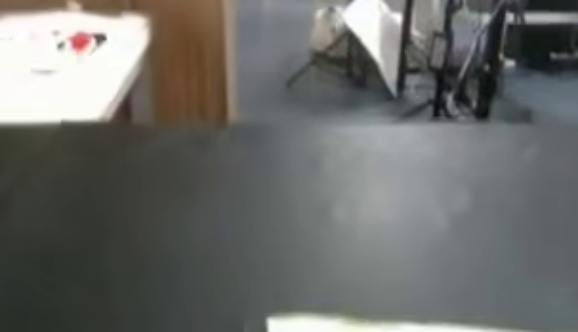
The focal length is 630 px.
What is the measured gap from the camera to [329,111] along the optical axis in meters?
3.09

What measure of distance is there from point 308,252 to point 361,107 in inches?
110.47

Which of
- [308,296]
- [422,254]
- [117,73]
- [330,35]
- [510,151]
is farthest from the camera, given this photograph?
[330,35]

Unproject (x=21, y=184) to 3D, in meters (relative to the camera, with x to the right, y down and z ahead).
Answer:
(-0.201, 0.014, 0.457)

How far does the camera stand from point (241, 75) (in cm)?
365.2

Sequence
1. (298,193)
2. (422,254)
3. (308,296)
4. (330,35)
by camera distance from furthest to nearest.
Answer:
1. (330,35)
2. (298,193)
3. (422,254)
4. (308,296)

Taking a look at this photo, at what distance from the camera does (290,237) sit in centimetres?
40.0

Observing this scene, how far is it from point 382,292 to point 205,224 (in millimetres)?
129

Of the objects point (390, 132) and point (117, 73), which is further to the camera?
point (117, 73)

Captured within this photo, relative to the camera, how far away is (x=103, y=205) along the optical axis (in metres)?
0.43

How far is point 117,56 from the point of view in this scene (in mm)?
834

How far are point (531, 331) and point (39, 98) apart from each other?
543mm

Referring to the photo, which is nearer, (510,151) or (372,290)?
(372,290)

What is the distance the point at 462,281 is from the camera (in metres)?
0.36

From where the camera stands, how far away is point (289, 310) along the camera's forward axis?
13.00 inches

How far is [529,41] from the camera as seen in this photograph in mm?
3972

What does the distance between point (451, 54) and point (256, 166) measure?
193.4 centimetres

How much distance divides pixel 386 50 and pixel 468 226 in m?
2.98

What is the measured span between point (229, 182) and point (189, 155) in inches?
2.37

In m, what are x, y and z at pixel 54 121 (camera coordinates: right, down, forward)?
(-0.233, -0.044, 0.611)

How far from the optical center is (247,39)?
14.660ft

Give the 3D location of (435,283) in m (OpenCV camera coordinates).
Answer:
(0.083, 0.067, 0.360)

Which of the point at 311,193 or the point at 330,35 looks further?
the point at 330,35
